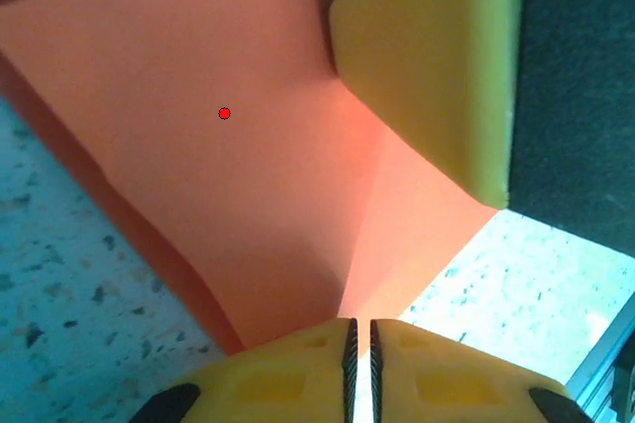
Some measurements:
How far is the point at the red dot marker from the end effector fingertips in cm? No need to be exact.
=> 6 centimeters
